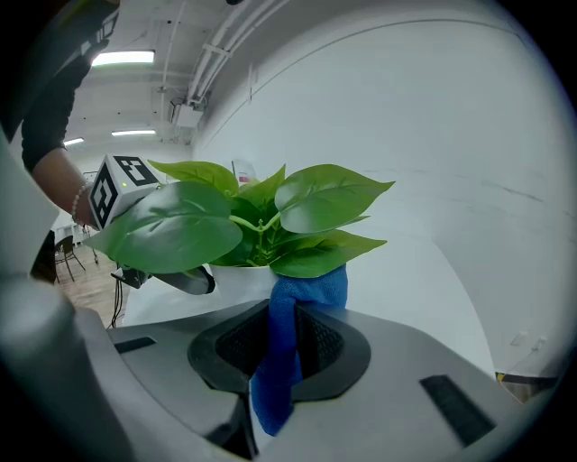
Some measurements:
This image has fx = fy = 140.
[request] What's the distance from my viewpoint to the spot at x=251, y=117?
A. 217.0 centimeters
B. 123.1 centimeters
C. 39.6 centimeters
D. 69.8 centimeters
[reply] B
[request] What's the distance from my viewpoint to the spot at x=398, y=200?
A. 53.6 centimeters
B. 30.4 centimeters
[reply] A
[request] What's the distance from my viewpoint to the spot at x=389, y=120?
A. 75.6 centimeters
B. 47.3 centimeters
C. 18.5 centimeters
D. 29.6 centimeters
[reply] B
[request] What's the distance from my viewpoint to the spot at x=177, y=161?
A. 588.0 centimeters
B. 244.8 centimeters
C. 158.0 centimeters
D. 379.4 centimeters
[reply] D
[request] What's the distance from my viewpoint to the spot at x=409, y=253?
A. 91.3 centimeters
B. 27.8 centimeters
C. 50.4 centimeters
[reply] C
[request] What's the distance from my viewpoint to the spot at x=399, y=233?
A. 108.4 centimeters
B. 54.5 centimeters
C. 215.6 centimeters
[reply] B
